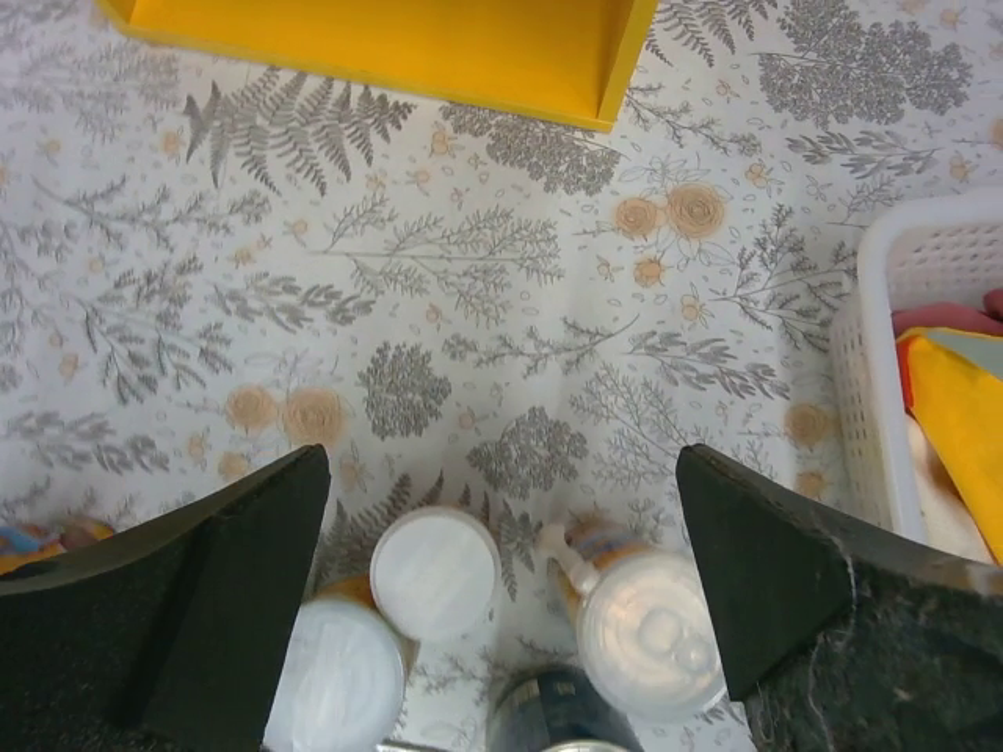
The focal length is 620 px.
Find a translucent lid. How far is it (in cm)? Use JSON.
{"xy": [646, 633], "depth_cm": 24.1}
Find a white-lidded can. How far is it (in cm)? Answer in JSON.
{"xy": [436, 564], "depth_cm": 30.7}
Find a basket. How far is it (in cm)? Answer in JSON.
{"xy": [934, 249], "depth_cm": 34.1}
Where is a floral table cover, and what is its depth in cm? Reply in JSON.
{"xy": [262, 262], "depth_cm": 40.2}
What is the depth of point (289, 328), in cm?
39.7
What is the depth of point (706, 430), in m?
0.40
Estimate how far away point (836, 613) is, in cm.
7.9
